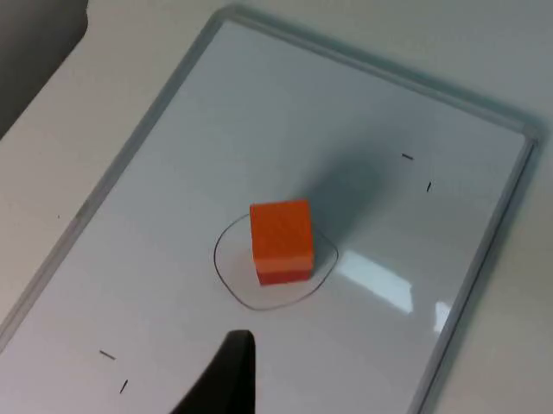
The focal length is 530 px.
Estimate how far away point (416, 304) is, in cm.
50.6
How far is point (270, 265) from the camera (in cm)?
44.4
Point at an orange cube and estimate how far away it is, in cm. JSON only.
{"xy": [282, 247], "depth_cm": 42.6}
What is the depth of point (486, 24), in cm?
61.9
